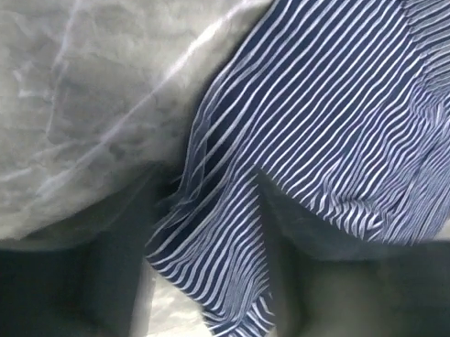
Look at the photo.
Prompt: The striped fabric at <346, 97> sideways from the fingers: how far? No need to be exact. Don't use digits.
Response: Right: seven centimetres.

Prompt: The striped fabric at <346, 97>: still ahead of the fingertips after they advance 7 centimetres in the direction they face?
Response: Nope.

